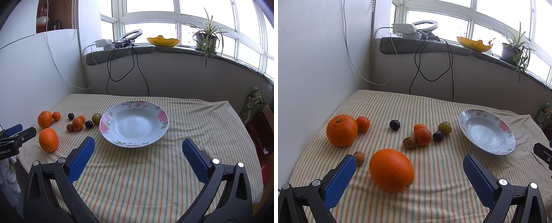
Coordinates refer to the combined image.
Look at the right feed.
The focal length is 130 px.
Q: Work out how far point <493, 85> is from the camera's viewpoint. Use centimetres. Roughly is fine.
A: approximately 58 centimetres
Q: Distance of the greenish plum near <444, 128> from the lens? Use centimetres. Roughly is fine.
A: approximately 29 centimetres
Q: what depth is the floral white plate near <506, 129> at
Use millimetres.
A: approximately 301 millimetres
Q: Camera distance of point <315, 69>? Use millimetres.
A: approximately 224 millimetres
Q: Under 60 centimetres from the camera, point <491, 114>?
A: yes
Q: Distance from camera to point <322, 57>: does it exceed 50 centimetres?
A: no
